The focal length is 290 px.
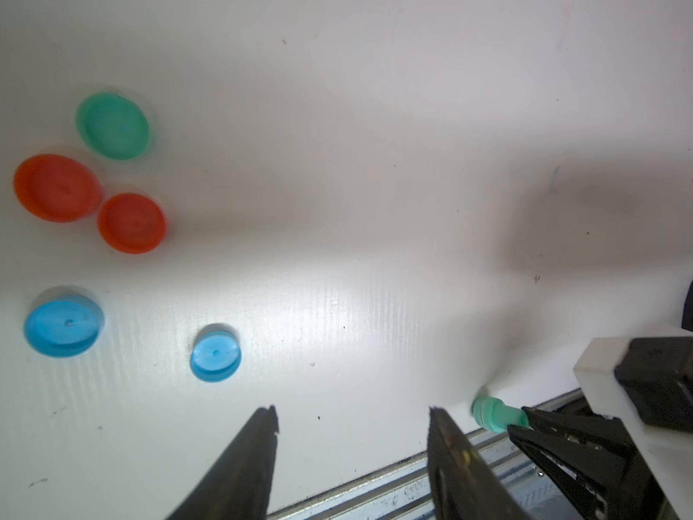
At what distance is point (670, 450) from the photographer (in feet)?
0.455

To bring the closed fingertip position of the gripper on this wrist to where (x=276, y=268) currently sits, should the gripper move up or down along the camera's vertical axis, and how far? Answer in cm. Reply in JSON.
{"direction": "up", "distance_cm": 4.6}

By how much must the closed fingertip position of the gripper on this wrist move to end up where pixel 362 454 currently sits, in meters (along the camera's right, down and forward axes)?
(0.011, 0.091, 0.130)

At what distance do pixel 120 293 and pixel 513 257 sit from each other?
27.9 centimetres

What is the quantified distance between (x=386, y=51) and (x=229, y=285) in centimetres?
15.9

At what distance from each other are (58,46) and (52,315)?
10.8cm

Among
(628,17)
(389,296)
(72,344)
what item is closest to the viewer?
(72,344)

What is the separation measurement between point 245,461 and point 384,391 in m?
0.167

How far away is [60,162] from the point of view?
126mm

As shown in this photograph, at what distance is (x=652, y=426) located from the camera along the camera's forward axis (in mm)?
141

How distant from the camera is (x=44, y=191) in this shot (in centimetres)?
12.6

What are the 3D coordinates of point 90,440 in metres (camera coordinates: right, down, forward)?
(-0.132, 0.087, 0.152)

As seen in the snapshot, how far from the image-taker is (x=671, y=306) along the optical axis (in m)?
0.391

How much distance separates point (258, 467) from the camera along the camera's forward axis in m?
0.080

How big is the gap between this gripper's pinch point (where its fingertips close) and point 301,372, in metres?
0.103

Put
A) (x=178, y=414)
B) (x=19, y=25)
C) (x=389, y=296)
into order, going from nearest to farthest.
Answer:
(x=19, y=25), (x=178, y=414), (x=389, y=296)

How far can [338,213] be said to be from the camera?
181 mm

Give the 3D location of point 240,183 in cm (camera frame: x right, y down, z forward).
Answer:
(-5.7, -3.9, 15.7)

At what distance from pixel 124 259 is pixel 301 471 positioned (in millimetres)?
172

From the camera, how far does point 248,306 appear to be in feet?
0.559

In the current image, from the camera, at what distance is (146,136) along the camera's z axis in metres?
0.136

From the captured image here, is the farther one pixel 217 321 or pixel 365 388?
pixel 365 388

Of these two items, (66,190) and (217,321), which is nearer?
(66,190)

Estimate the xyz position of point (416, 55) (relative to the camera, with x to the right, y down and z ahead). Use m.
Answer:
(0.045, -0.121, 0.182)

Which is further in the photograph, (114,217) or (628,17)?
(628,17)

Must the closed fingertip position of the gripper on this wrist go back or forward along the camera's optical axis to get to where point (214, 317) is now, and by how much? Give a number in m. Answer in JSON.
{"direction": "forward", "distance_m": 0.069}

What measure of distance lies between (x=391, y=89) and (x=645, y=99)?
29.2 cm
